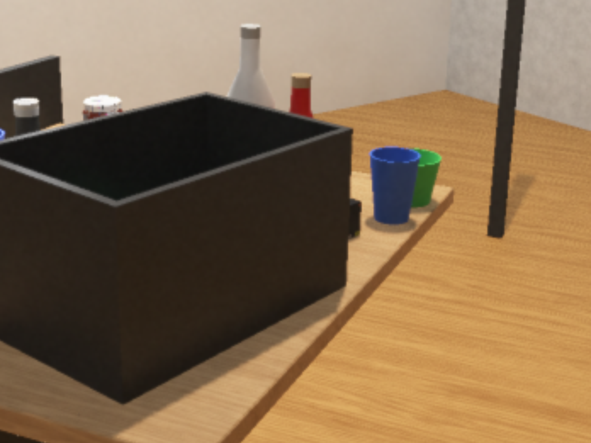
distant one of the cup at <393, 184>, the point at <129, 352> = The cup at <393, 184>.
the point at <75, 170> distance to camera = 1.24 meters.
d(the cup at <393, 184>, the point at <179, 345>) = 0.52 meters.
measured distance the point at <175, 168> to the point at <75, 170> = 0.17 meters.
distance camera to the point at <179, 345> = 1.09 meters.
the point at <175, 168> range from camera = 1.37 meters.
